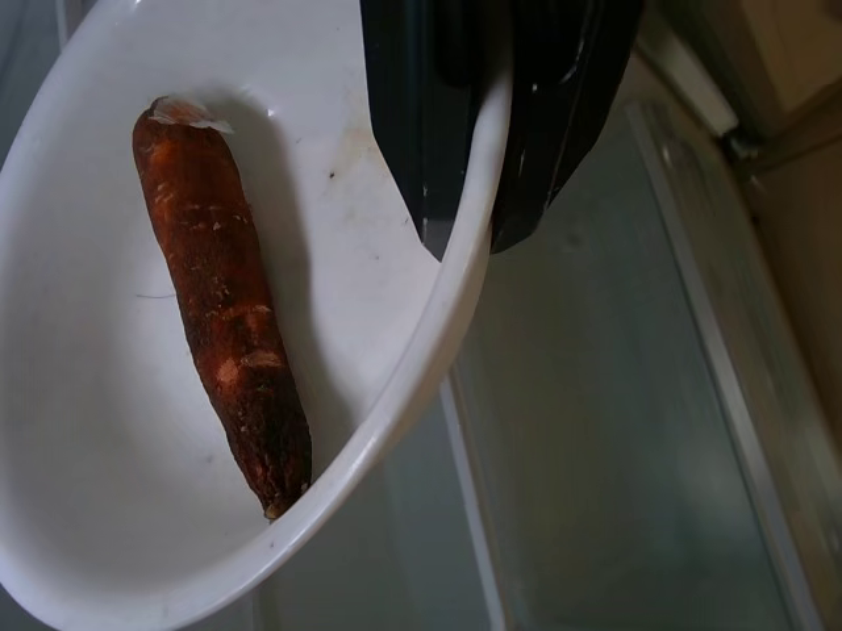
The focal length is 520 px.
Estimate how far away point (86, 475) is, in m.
0.15
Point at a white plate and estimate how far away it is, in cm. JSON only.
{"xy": [92, 435], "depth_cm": 15.6}
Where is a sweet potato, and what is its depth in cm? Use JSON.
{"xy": [225, 330], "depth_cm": 12.0}
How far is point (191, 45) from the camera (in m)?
0.15
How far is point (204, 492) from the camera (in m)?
0.13
